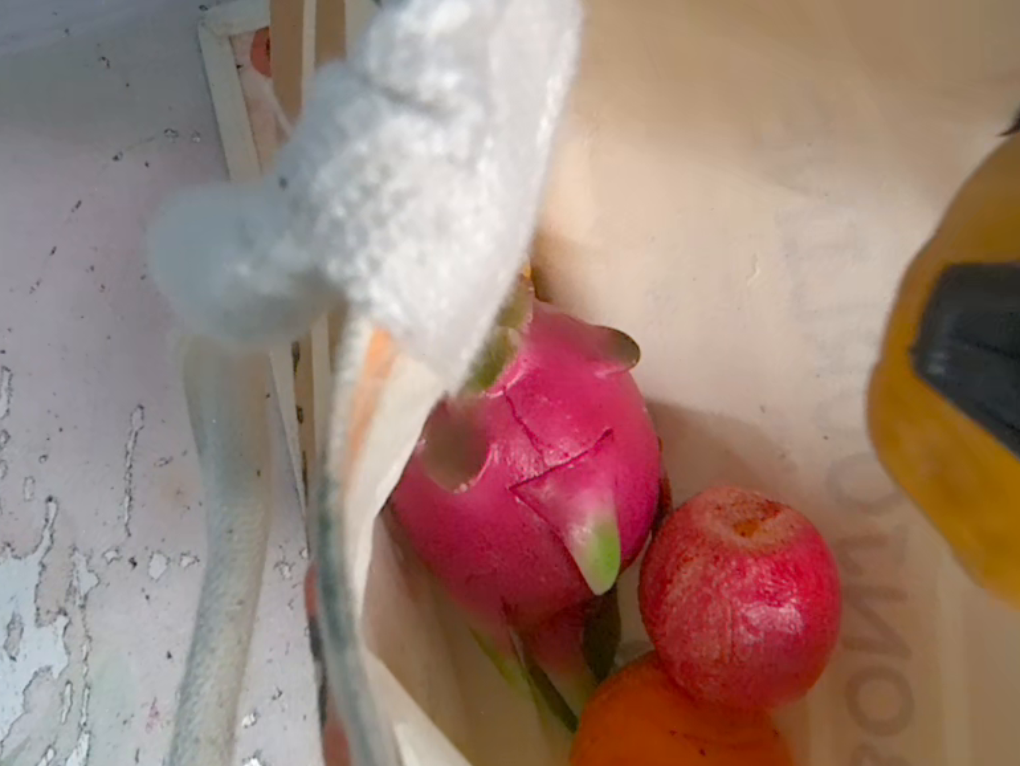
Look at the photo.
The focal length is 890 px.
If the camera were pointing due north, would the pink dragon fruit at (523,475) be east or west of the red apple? west
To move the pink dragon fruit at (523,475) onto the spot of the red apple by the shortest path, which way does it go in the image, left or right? right
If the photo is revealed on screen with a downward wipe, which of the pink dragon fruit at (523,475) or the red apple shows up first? the pink dragon fruit
